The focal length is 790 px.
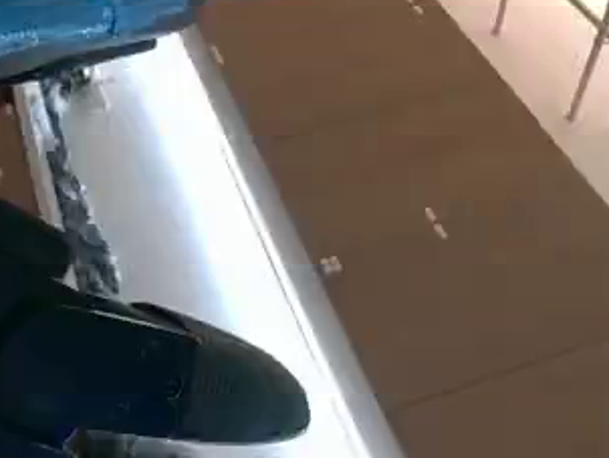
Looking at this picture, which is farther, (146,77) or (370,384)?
(146,77)

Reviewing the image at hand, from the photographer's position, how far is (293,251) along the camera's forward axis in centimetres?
229.0

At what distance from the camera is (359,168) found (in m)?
2.444

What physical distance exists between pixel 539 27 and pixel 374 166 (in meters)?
1.300

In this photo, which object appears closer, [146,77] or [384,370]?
[384,370]

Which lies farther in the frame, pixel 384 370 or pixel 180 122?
pixel 180 122

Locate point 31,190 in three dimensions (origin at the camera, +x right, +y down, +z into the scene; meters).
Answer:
(-0.843, -0.118, 2.365)

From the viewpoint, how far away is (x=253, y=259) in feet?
7.870

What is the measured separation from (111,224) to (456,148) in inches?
44.40

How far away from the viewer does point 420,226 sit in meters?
2.295

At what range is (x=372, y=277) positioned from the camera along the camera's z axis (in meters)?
2.206

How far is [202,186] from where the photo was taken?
2602 millimetres

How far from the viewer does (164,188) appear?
2.633m

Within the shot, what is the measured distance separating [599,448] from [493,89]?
120.3 cm

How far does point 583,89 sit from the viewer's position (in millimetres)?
3090

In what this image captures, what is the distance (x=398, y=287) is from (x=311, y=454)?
503mm

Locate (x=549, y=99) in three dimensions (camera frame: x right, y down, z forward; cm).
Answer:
(92.3, -49.4, 311.3)

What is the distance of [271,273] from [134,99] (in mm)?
988

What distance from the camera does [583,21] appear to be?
3.272 metres

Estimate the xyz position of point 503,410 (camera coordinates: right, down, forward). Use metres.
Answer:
(0.465, 0.429, 1.950)

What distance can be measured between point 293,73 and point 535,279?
1.077m
